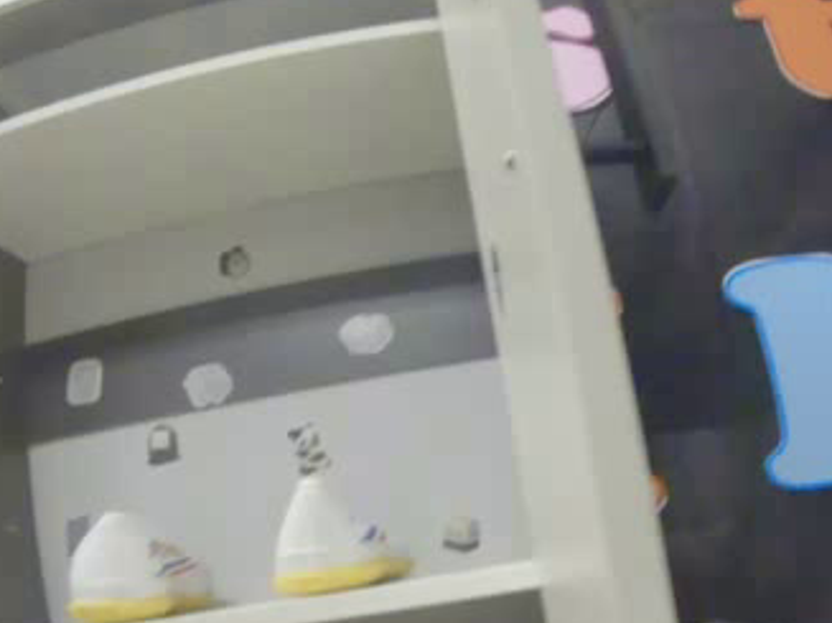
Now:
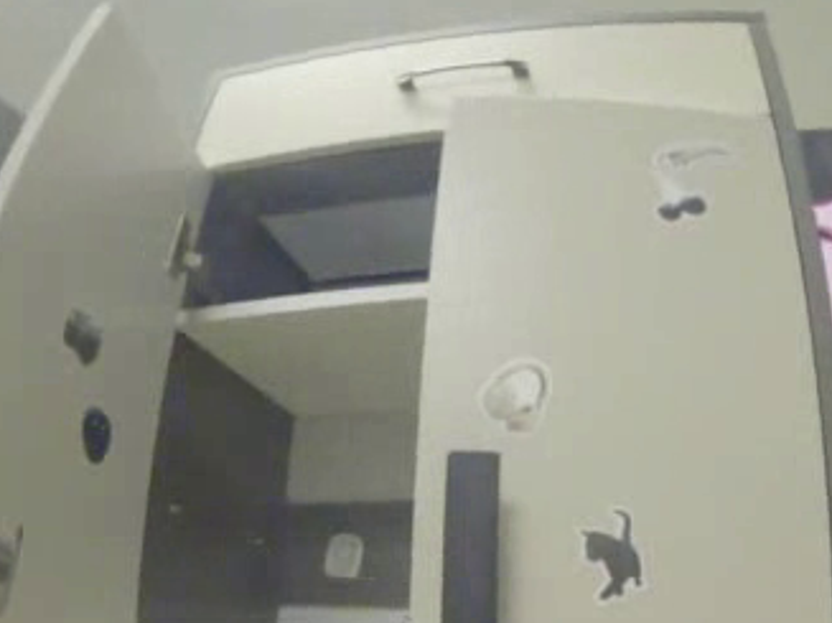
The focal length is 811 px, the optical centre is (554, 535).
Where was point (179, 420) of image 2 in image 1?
out of view
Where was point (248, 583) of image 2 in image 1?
out of view
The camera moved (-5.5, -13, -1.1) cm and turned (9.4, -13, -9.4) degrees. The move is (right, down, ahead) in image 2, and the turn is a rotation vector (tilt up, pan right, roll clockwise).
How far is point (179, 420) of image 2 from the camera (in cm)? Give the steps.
In image 1: out of view, so can't triangulate
Depth ≈ 62.9 cm
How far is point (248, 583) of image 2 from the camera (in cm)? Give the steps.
In image 1: out of view, so can't triangulate
Depth ≈ 76.5 cm
